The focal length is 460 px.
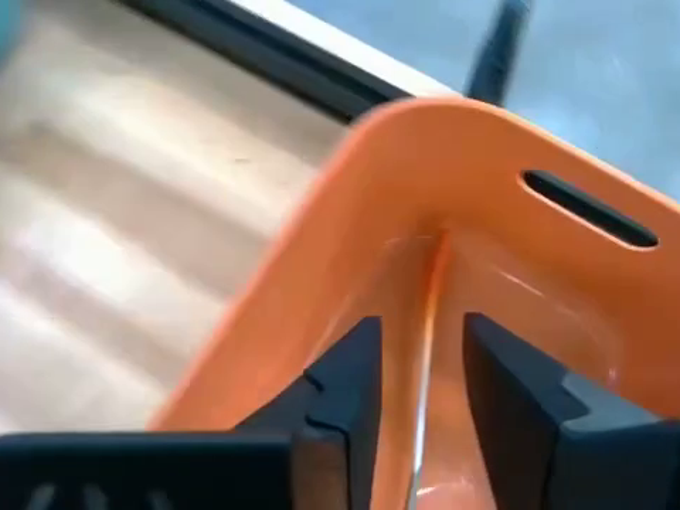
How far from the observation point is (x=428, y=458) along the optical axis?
177 millimetres

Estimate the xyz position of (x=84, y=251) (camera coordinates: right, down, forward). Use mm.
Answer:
(-115, -2, 218)

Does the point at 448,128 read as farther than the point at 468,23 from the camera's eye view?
No

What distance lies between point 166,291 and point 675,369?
0.209 metres

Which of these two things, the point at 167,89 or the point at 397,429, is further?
the point at 167,89

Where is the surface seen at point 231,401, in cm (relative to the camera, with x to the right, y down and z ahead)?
(-3.5, 4.7, 15.1)

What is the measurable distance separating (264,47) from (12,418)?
0.642 feet

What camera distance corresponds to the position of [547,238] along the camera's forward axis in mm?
169

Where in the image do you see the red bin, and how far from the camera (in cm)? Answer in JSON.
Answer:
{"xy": [584, 306], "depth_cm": 18.8}

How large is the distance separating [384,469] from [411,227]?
9.6cm

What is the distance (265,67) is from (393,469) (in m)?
0.188

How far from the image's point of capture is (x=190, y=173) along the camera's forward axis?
0.224 meters

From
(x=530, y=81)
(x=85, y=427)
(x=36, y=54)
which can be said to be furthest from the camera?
(x=36, y=54)

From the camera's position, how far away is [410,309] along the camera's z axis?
0.618ft

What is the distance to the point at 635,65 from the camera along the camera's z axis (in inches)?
8.81

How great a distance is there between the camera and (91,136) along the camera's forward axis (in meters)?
0.232

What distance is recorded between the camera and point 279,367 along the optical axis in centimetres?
17.4

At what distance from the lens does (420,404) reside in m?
0.179
